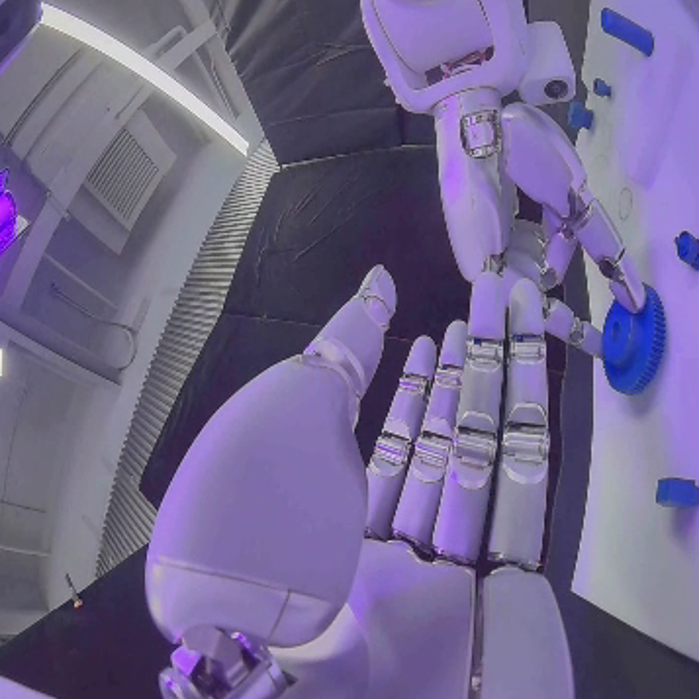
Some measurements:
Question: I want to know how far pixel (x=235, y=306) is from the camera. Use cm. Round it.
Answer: about 110 cm

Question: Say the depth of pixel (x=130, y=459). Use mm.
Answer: about 1086 mm

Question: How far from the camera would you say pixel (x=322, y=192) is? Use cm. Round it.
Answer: about 115 cm

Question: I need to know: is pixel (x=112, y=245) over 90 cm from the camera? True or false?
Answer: true

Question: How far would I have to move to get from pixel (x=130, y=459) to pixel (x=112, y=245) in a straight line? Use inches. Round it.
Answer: about 44 in

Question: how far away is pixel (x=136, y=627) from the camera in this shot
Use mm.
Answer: about 394 mm

